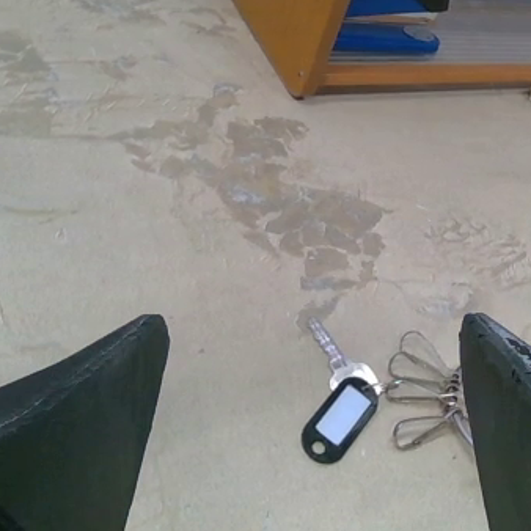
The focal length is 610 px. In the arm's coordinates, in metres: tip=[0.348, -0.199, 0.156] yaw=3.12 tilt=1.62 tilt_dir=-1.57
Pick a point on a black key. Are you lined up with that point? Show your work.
Black key: at (338, 410)
Going straight down, the gripper lands at: (214, 528)
Error right in the image ≈ 0.052 m
Error up in the image ≈ 0.059 m
Image right, in the arm's axes = (cos(yaw), sin(yaw)) = (cos(3.12), sin(3.12)) = (-1.000, 0.022)
Image up, in the arm's axes = (-sin(yaw), cos(yaw)) = (-0.022, -1.000)
Move = error right · image right + error up · image up = 0.052 · (-1.000, 0.022) + 0.059 · (-0.022, -1.000) = (-0.053, -0.058) m
New position = tip + move = (0.348, -0.199) + (-0.053, -0.058) = (0.295, -0.257) m
Length of the move = √((-0.053)² + (-0.058)²) = 0.079 m
Lined up (within 0.02 m)? 0.079 ≥ 0.02, so no
